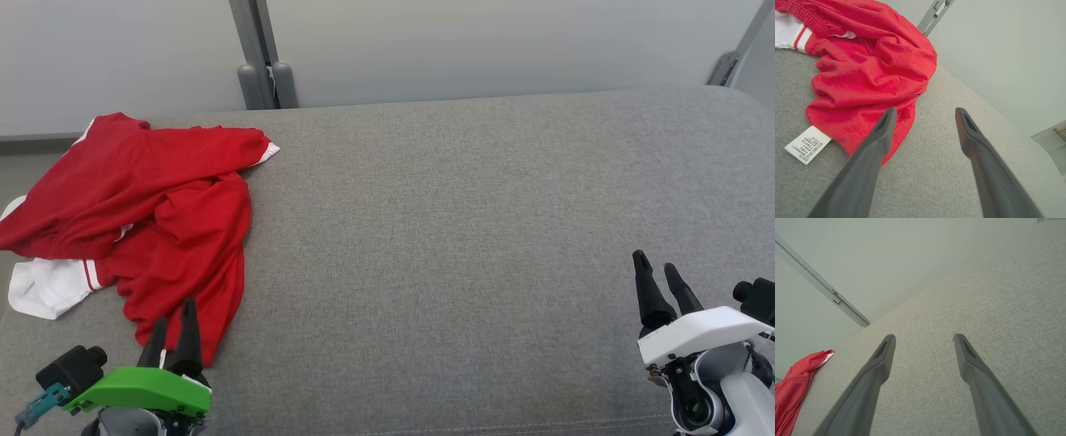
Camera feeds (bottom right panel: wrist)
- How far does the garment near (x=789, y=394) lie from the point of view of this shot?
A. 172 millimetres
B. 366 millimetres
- B
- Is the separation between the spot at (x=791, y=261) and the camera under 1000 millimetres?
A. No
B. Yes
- B
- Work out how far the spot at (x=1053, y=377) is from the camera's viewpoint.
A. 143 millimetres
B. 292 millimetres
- A
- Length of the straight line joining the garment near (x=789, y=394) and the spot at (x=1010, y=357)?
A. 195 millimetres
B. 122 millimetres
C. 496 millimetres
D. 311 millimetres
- C
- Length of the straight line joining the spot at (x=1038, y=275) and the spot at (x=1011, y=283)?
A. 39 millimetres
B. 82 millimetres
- A
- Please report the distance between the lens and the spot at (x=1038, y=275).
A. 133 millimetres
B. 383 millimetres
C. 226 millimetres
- C
